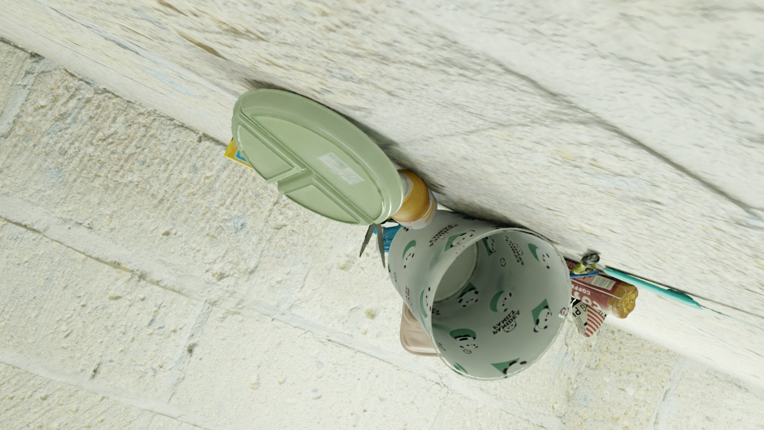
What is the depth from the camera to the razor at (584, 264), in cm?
75.7
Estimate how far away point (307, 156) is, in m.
0.64
